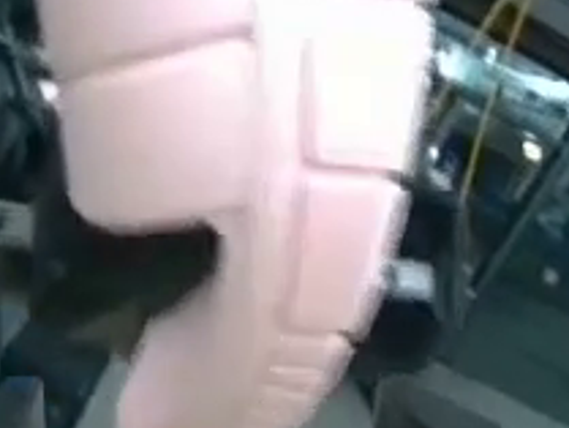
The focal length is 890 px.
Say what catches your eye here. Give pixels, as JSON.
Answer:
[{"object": "pink slide", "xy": [235, 104]}]

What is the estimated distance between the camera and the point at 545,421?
5.119 meters

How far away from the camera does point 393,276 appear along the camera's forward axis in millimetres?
294

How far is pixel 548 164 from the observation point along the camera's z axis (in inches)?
197.58

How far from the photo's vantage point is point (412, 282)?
0.965ft

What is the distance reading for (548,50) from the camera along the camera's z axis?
4.932m

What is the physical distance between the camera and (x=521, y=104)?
196.03 inches
